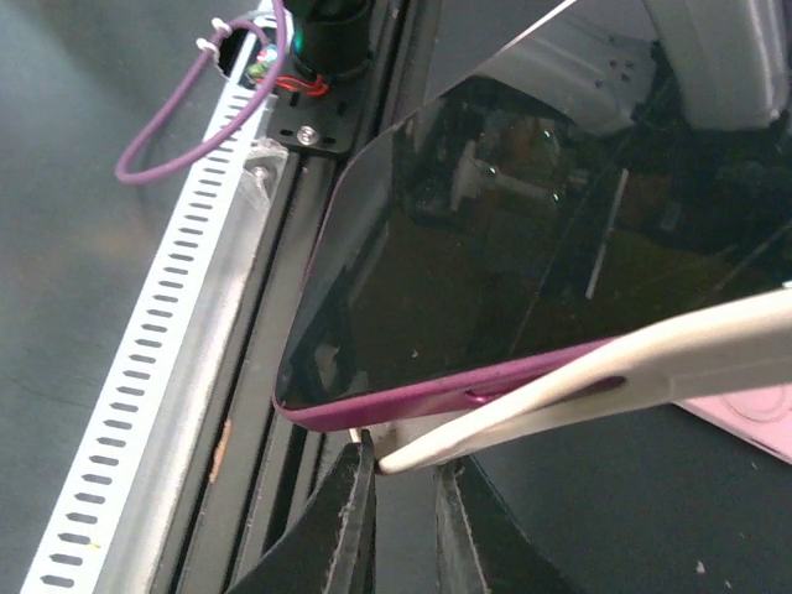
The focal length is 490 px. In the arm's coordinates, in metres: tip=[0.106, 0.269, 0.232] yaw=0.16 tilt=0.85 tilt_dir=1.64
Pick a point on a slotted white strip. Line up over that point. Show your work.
Slotted white strip: at (81, 531)
Spot straight below the gripper: (363, 490)
Error right in the image ~ -0.166 m
Error up in the image ~ -0.025 m
Image right, in the arm's axes = (cos(yaw), sin(yaw)) = (cos(0.16), sin(0.16)) = (0.987, 0.159)
Image up, in the arm's axes = (-sin(yaw), cos(yaw)) = (-0.159, 0.987)
Move = error right * image right + error up * image up = -0.166 * (0.987, 0.159) + (-0.025) * (-0.159, 0.987) = (-0.160, -0.051) m
New position = tip + move = (0.106, 0.269) + (-0.160, -0.051) = (-0.054, 0.218) m
Length of the move = sqrt((-0.160)**2 + (-0.051)**2) = 0.168 m
Lined up to begin with (within 0.02 m)? 0.168 >= 0.02, so no
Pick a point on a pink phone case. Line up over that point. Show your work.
Pink phone case: at (757, 415)
Spot straight below the gripper: (363, 490)
Error right in the image ~ 0.264 m
Error up in the image ~ 0.048 m
Image right, in the arm's axes = (cos(yaw), sin(yaw)) = (cos(0.16), sin(0.16)) = (0.987, 0.159)
Image up, in the arm's axes = (-sin(yaw), cos(yaw)) = (-0.159, 0.987)
Move = error right * image right + error up * image up = 0.264 * (0.987, 0.159) + 0.048 * (-0.159, 0.987) = (0.253, 0.089) m
New position = tip + move = (0.106, 0.269) + (0.253, 0.089) = (0.359, 0.358) m
Length of the move = sqrt(0.253**2 + 0.089**2) = 0.268 m
Lined up to begin with (within 0.02 m)? 0.268 >= 0.02, so no
